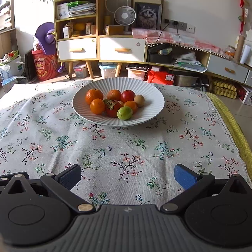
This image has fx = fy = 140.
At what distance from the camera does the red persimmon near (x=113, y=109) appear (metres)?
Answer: ~0.289 m
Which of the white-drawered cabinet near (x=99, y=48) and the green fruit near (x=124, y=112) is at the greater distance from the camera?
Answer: The white-drawered cabinet
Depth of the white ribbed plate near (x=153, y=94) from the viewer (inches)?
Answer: ~13.8 in
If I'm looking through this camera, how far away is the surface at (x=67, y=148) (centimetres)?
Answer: ~26.0 cm
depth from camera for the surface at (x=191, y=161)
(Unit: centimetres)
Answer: ~23.6 cm
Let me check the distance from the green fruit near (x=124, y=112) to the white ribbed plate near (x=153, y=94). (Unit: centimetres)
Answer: ~11.3 cm
